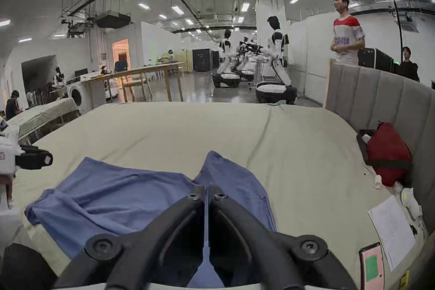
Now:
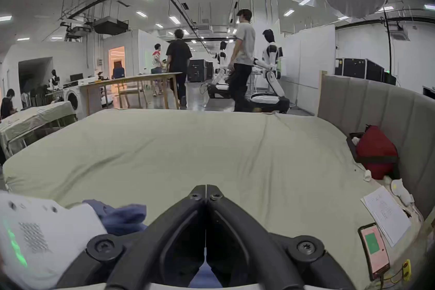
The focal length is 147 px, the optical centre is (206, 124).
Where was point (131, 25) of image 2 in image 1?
[133, 17]
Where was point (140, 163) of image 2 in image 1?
[131, 163]
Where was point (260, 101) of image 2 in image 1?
[266, 90]
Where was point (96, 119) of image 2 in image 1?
[95, 115]
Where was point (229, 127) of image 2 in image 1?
[229, 121]
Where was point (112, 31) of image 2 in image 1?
[114, 25]
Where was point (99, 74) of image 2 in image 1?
[103, 68]
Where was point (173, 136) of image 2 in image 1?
[169, 132]
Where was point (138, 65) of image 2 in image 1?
[142, 56]
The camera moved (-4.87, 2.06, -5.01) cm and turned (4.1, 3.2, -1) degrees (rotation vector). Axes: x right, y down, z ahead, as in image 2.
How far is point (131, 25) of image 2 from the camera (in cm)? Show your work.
Same point in image 1: (133, 17)
Lens distortion: too large to triangulate
Estimated depth ~ 645.7 cm
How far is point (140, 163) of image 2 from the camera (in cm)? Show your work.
Same point in image 1: (131, 163)
Lens distortion: too large to triangulate
Estimated depth ~ 47.4 cm
